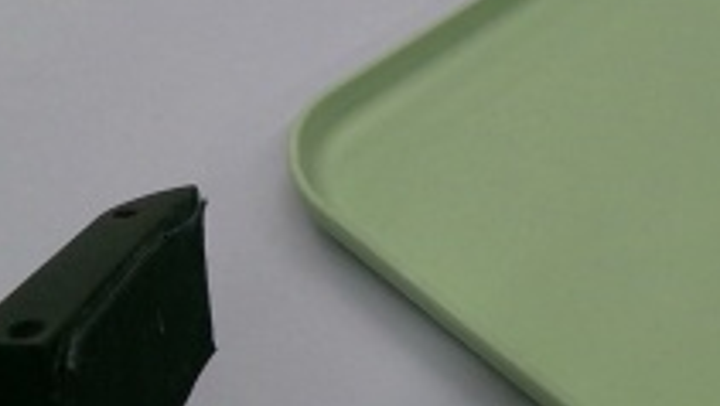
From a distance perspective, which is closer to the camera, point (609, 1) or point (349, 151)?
point (349, 151)

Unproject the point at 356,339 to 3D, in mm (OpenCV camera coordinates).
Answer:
(0, 34, 187)

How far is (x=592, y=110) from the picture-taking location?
0.232m

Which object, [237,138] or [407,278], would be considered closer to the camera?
[407,278]

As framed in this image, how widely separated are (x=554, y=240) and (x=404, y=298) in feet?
0.147

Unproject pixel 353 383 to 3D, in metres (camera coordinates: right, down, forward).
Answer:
(-0.001, 0.044, 0.179)

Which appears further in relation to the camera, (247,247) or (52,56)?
(52,56)

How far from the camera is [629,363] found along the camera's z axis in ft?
0.575

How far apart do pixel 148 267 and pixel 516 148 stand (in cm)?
15.8

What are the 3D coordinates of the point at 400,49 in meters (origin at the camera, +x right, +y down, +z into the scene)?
(0.014, -0.049, 0.239)

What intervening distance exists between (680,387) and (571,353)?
0.027 meters

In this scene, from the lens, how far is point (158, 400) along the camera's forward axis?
0.086 m

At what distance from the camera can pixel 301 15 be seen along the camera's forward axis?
273 mm

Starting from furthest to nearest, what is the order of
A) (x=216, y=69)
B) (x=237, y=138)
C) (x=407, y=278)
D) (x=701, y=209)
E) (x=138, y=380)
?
(x=216, y=69)
(x=237, y=138)
(x=701, y=209)
(x=407, y=278)
(x=138, y=380)

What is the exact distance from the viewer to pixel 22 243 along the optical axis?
0.211 meters

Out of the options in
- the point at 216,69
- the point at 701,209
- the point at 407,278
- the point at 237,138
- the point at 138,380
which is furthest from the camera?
the point at 216,69

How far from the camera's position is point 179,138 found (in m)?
0.235

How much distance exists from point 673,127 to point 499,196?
0.065 m

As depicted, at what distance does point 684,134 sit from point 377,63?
9.9cm

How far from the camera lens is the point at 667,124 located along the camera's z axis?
228 millimetres

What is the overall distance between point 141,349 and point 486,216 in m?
0.139

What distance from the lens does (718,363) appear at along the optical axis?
174 mm

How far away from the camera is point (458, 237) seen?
7.96 inches
